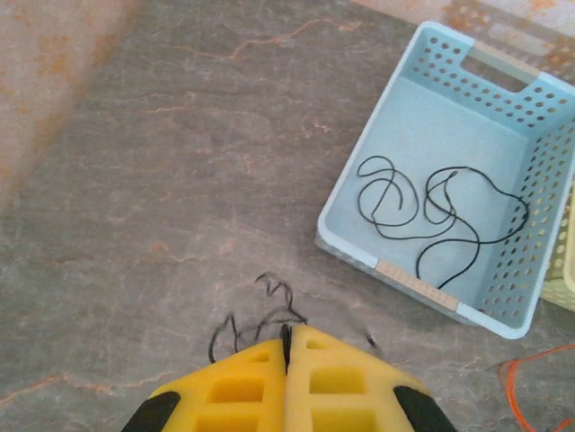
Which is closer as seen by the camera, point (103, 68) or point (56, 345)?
point (56, 345)

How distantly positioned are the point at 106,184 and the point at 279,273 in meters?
0.224

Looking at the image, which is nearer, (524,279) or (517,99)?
(524,279)

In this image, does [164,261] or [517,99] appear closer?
[164,261]

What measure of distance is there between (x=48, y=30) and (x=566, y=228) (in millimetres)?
584

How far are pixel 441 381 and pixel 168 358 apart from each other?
285mm

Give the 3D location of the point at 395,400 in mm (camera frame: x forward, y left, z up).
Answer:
(57, -18, -30)

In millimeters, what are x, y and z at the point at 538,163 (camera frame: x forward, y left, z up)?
(414, -303, 63)

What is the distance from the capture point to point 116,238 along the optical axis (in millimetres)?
388

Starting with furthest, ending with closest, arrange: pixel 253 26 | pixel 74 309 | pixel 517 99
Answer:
pixel 253 26, pixel 517 99, pixel 74 309

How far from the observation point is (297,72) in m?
0.467

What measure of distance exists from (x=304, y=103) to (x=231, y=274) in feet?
0.773

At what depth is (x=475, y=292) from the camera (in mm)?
395

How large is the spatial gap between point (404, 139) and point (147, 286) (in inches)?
13.81

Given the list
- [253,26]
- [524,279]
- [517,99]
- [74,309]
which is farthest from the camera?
[253,26]

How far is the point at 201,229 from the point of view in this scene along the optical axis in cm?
39.8

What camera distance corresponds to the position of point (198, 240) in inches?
15.51

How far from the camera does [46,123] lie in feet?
1.430

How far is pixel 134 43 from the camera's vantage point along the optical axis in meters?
0.462

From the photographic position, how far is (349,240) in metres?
0.402

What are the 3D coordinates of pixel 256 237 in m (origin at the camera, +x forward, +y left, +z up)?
(0.400, 0.030, -0.023)

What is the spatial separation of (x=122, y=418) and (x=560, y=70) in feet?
2.268

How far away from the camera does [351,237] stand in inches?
15.89
